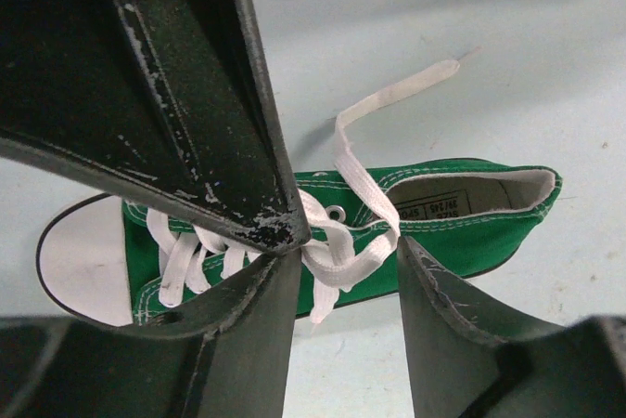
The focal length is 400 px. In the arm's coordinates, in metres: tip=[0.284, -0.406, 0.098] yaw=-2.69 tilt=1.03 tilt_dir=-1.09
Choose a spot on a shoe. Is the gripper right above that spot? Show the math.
Shoe: pixel (467, 204)
Going straight down, the gripper lands at: (345, 243)
Offset right in the picture: about 0.058 m
Offset up in the picture: about 0.021 m
Picture right, in the arm's axes = (cos(yaw), sin(yaw)) = (cos(-2.69), sin(-2.69)) = (-0.900, -0.436)
Picture up, in the arm's axes = (-sin(yaw), cos(yaw)) = (0.436, -0.900)
Move = offset right * picture right + offset up * picture up = 0.058 * (-0.900, -0.436) + 0.021 * (0.436, -0.900) = (-0.043, -0.044) m
New position = tip + move = (0.284, -0.406) + (-0.043, -0.044) = (0.241, -0.450) m
Length of the move = sqrt((-0.043)^2 + (-0.044)^2) = 0.062 m
Lined up (within 0.02 m)? 0.062 >= 0.02, so no
